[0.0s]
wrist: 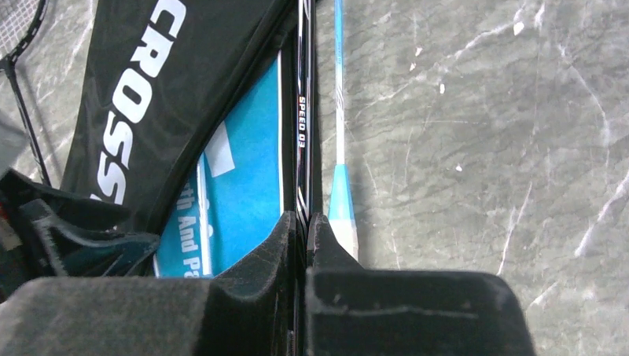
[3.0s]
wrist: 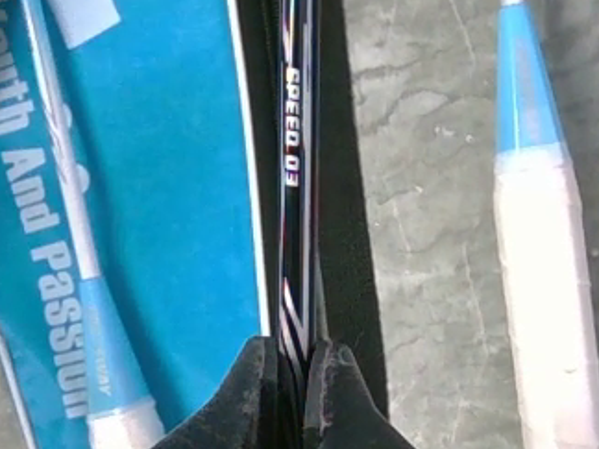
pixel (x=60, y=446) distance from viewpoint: 312 mm.
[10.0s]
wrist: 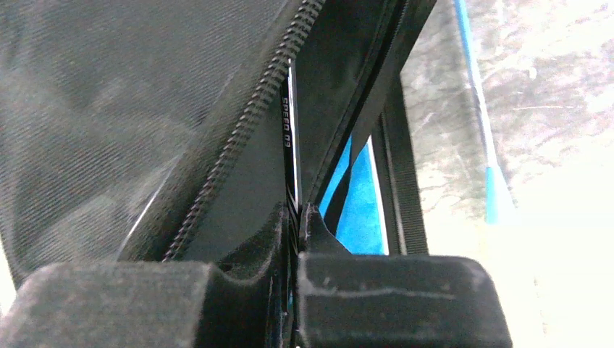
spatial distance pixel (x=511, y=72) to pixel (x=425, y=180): 111 mm.
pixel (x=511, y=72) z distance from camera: 255 mm.
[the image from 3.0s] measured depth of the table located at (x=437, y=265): 278 mm.
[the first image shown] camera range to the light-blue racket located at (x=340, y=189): 269 mm.
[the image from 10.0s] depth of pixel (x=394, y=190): 273 mm.
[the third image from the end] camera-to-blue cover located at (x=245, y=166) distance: 301 mm.
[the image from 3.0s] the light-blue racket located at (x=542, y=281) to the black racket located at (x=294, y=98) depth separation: 109 mm.
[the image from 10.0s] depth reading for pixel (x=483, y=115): 260 mm.
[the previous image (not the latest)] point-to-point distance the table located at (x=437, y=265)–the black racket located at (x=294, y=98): 155 mm.
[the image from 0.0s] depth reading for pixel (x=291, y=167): 290 mm.
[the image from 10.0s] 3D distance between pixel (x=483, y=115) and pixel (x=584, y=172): 89 mm.
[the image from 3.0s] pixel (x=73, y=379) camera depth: 311 mm.
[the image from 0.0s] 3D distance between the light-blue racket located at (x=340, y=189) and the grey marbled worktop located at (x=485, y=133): 121 mm.
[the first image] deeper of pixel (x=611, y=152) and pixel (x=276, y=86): Pixel (x=276, y=86).
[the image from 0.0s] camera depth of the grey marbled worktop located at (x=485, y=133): 262 mm.
